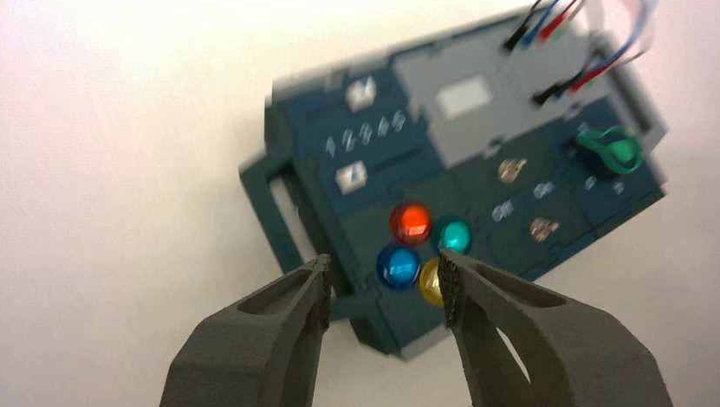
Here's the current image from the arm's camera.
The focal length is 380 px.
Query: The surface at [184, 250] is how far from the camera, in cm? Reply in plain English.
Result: Depth: 32.3 cm.
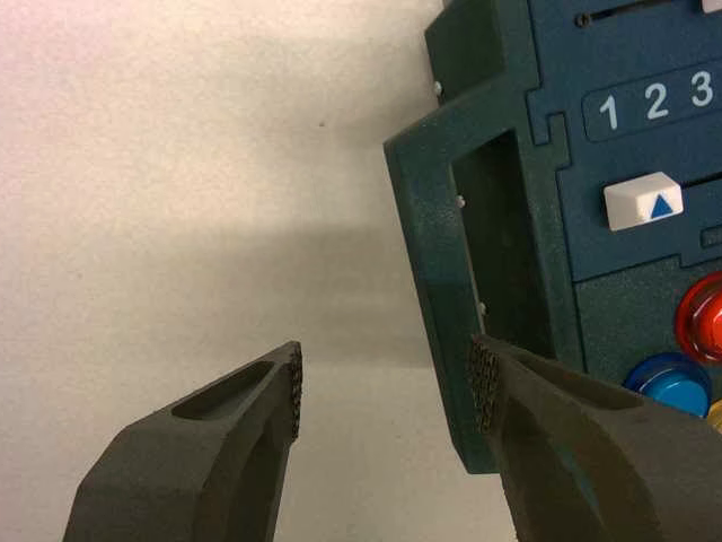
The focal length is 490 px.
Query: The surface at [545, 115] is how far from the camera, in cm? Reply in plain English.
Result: Depth: 14.4 cm.
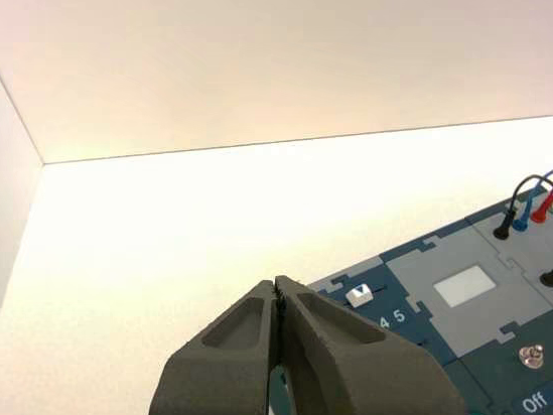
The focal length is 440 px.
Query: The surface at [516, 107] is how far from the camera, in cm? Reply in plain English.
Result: Depth: 64.9 cm.
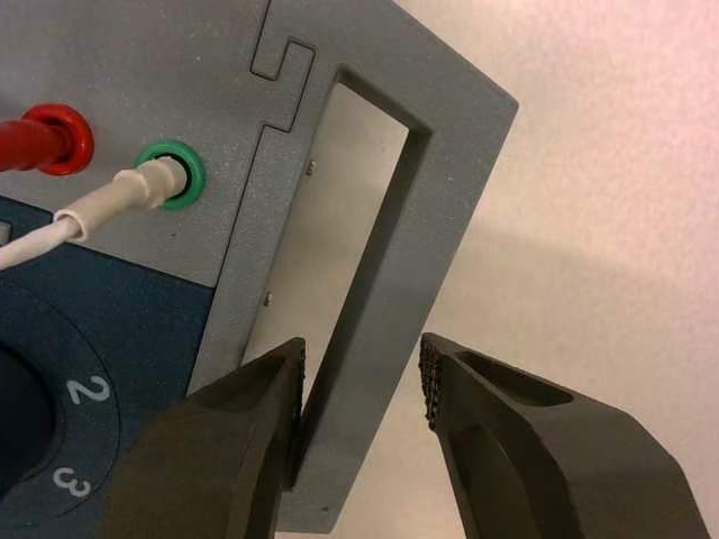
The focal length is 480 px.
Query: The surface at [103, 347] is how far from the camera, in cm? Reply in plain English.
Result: Depth: 12.2 cm.
